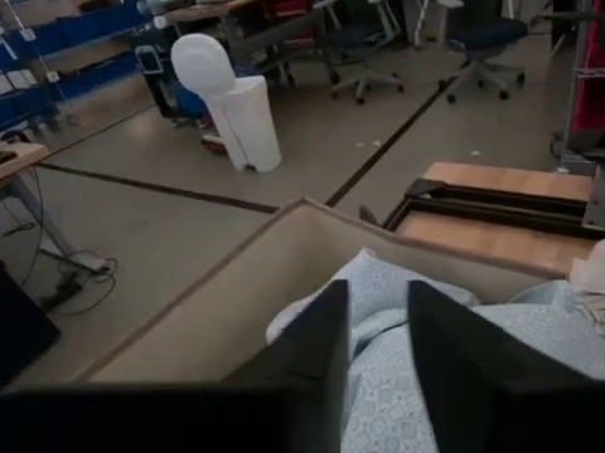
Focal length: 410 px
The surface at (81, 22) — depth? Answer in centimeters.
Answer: about 459.9 cm
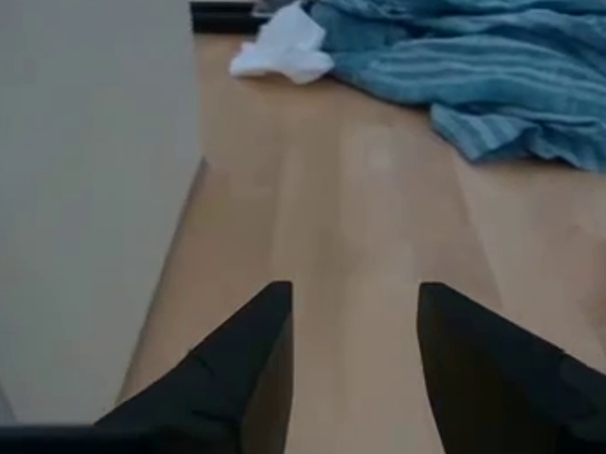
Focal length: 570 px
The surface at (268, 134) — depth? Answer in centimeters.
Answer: about 46.9 cm
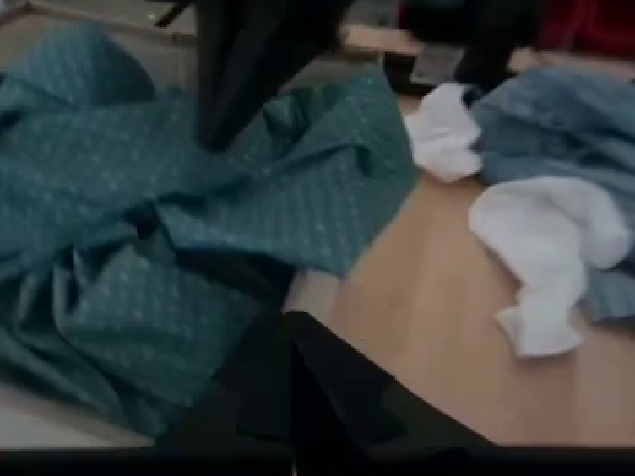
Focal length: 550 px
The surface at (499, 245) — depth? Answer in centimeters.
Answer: about 53.1 cm
